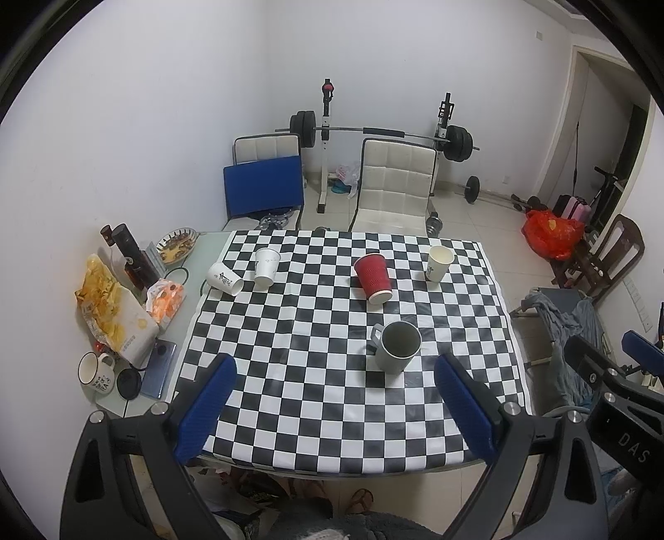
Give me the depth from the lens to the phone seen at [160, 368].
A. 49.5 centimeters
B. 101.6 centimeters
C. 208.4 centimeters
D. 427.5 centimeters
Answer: A
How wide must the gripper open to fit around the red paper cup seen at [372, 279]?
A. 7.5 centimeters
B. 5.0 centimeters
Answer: A
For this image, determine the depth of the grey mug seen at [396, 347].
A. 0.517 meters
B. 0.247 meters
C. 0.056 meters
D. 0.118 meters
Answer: A
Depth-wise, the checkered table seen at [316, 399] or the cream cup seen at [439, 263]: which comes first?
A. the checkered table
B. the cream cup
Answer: A
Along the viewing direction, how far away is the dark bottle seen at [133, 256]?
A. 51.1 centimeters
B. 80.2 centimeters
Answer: A
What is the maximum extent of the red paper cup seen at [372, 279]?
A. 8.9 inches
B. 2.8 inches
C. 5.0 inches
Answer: C
